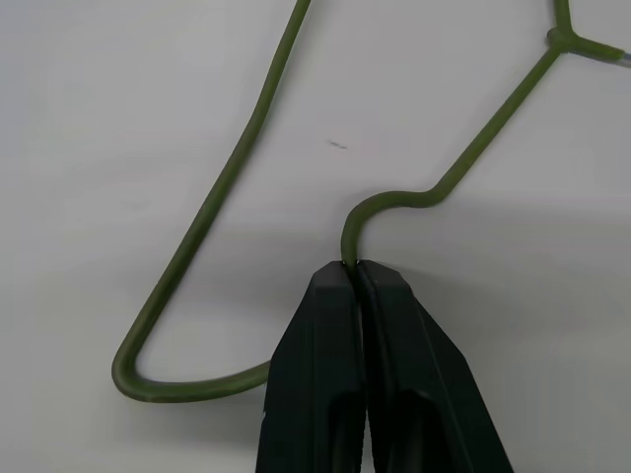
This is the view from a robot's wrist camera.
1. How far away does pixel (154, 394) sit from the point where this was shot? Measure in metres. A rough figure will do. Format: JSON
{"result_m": 0.09}
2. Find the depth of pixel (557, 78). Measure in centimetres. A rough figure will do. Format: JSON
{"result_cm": 12}
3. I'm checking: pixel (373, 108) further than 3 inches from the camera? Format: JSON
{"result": true}
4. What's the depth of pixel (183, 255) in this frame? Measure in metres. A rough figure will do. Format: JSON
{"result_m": 0.10}
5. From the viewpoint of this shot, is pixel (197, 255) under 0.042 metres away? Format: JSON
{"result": false}
